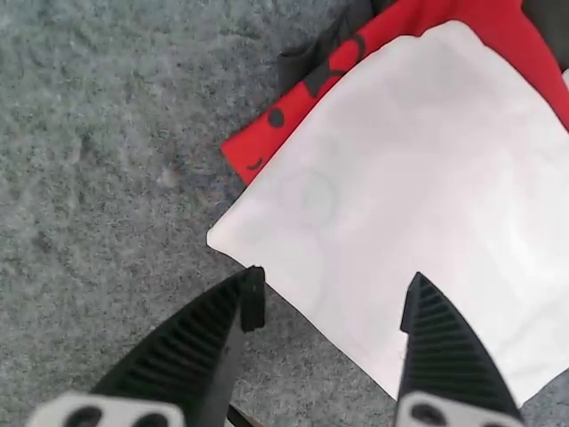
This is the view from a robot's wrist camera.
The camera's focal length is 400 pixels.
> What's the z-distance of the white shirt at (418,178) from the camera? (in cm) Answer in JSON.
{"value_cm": 18.5}
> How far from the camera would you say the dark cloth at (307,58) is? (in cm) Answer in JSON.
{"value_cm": 19.1}
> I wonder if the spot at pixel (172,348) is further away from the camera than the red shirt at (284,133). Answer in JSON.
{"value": false}
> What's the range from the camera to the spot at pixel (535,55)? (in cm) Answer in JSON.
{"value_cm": 16.4}
